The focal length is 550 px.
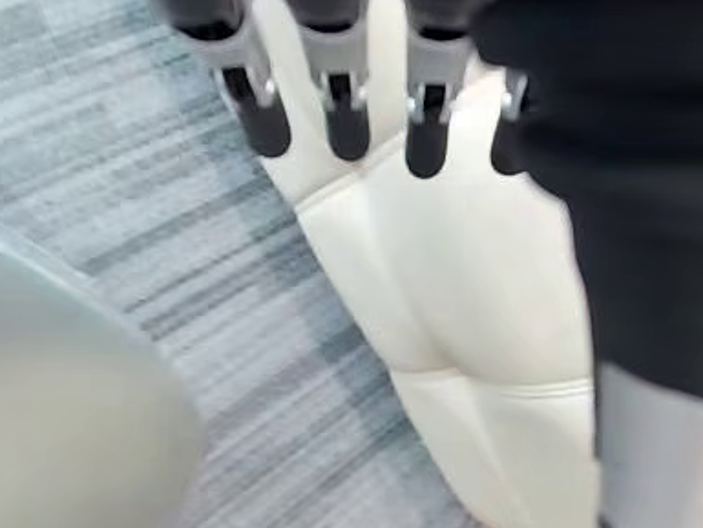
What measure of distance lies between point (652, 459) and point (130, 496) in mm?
162

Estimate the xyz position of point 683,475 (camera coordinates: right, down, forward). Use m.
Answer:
(0.041, 0.026, 0.063)

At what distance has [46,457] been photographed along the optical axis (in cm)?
15.8

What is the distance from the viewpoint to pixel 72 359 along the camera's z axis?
0.563ft

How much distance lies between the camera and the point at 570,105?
0.054 m

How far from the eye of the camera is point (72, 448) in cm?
16.3

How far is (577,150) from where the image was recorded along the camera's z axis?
0.179 feet

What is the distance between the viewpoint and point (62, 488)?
15.9 centimetres

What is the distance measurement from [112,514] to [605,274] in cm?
16.8

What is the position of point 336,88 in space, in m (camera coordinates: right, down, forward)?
(-0.004, -0.050, 0.165)

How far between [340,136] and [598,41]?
143 millimetres

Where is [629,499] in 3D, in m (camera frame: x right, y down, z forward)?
(0.038, 0.032, 0.070)

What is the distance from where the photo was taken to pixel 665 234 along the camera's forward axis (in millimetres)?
51

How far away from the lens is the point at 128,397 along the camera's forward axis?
18.0 cm

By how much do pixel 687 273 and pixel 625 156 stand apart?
0.044 ft

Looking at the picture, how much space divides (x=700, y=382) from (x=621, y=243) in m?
0.018

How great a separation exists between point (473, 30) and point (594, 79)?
0.49 inches

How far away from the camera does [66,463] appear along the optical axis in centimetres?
16.1
